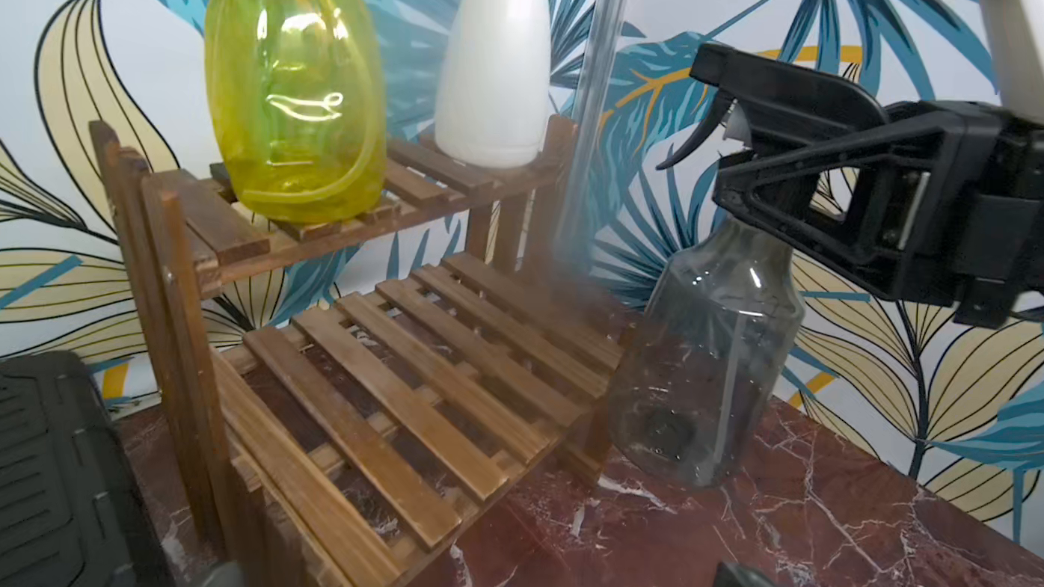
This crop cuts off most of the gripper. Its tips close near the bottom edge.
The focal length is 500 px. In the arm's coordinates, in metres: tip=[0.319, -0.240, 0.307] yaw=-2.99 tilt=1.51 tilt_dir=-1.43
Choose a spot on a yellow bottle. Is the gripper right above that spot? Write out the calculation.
Yellow bottle: pixel (294, 63)
Where the gripper would land: below the image
Error right in the image ≈ -0.086 m
Error up in the image ≈ 0.179 m
Image right, in the arm's axes = (cos(yaw), sin(yaw)) = (cos(-2.99), sin(-2.99)) = (-0.989, -0.151)
Image up, in the arm's axes = (-sin(yaw), cos(yaw)) = (0.151, -0.989)
Move = error right × image right + error up × image up = -0.086 × (-0.989, -0.151) + 0.179 × (0.151, -0.989) = (0.112, -0.164) m
Target = tip + move = (0.319, -0.240) + (0.112, -0.164) = (0.431, -0.404) m
Length of the move = √(0.112² + (-0.164)²) = 0.199 m
Lined up (within 0.02 m)? 0.199 ≥ 0.02, so no
